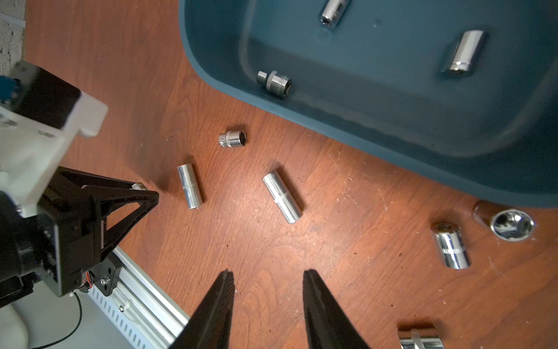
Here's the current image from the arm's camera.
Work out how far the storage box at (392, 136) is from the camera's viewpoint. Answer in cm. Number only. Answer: 14.8
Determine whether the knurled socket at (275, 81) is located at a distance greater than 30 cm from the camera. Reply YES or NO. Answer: NO
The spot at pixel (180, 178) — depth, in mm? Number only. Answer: 221
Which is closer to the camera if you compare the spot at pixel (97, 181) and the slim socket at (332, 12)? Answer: slim socket at (332, 12)
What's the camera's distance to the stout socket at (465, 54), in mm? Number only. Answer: 118
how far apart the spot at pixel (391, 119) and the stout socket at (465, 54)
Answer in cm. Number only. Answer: 5.0
